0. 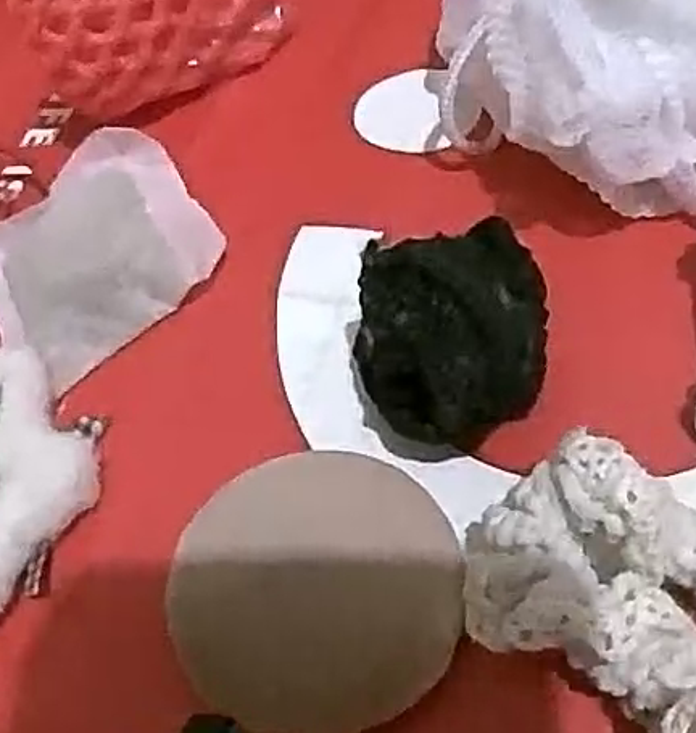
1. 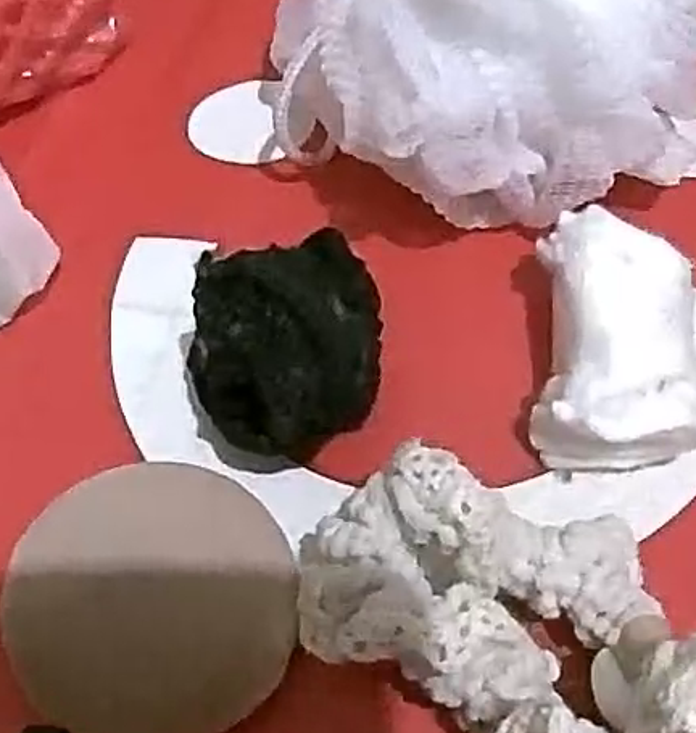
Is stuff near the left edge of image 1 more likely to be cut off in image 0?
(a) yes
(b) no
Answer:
(b) no
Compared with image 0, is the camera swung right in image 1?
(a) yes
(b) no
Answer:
(a) yes
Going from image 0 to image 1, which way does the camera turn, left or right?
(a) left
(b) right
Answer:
(b) right
